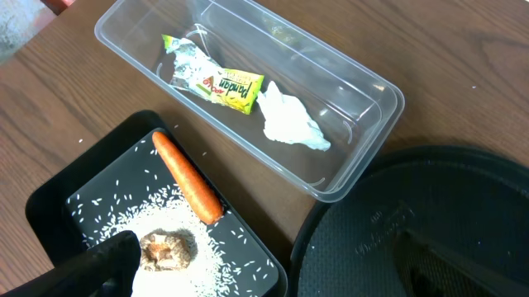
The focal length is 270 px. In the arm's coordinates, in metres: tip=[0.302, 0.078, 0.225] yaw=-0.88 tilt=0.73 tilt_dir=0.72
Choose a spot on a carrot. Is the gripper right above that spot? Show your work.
Carrot: at (199, 195)
Going straight down, the gripper lands at: (270, 229)
Offset right in the image ≈ -0.081 m
Offset up in the image ≈ 0.037 m
Image right, in the arm's axes = (cos(yaw), sin(yaw)) = (cos(-0.88), sin(-0.88)) = (0.637, -0.771)
Image up, in the arm's axes = (-sin(yaw), cos(yaw)) = (0.771, 0.637)
Move = offset right · image right + offset up · image up = -0.081 · (0.637, -0.771) + 0.037 · (0.771, 0.637) = (-0.023, 0.086) m
Goal = tip + move = (0.302, 0.078) + (-0.023, 0.086) = (0.279, 0.164) m
Distance to move = √((-0.023)² + 0.086²) = 0.089 m
Lined up (within 0.02 m)? 0.089 ≥ 0.02, so no
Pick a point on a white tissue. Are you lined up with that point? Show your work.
White tissue: at (291, 128)
Going straight down, the gripper lands at: (270, 229)
Offset right in the image ≈ 0.023 m
Offset up in the image ≈ 0.113 m
Image right, in the arm's axes = (cos(yaw), sin(yaw)) = (cos(-0.88), sin(-0.88)) = (0.637, -0.771)
Image up, in the arm's axes = (-sin(yaw), cos(yaw)) = (0.771, 0.637)
Move = offset right · image right + offset up · image up = 0.023 · (0.637, -0.771) + 0.113 · (0.771, 0.637) = (0.102, 0.054) m
Goal = tip + move = (0.302, 0.078) + (0.102, 0.054) = (0.404, 0.132) m
Distance to move = √(0.102² + 0.054²) = 0.115 m
Lined up (within 0.02 m)? 0.115 ≥ 0.02, so no
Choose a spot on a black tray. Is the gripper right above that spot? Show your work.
Black tray: at (63, 234)
Going straight down, the gripper lands at: (270, 229)
Offset right in the image ≈ -0.252 m
Offset up in the image ≈ -0.011 m
Image right, in the arm's axes = (cos(yaw), sin(yaw)) = (cos(-0.88), sin(-0.88)) = (0.637, -0.771)
Image up, in the arm's axes = (-sin(yaw), cos(yaw)) = (0.771, 0.637)
Move = offset right · image right + offset up · image up = -0.252 · (0.637, -0.771) + (-0.011) · (0.771, 0.637) = (-0.169, 0.187) m
Goal = tip + move = (0.302, 0.078) + (-0.169, 0.187) = (0.133, 0.265) m
Distance to move = √((-0.169)² + 0.187²) = 0.252 m
Lined up (within 0.02 m)? 0.252 ≥ 0.02, so no
